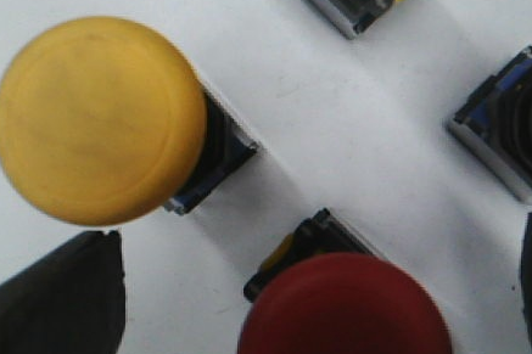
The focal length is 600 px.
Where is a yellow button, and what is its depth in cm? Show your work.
Position in the image: (99, 108)
Edges: (4, 167), (193, 73)
Size in the image = √((193 − 4)² + (167 − 73)²) = 211 px
Physical size ≈ 3.7 cm
Distance from the camera = focal length × physical size ÷ size in the image = 600 × 3.7 ÷ 211 = 10.5 cm
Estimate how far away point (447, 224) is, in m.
0.177
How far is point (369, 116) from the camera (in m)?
0.179
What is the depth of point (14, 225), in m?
0.178
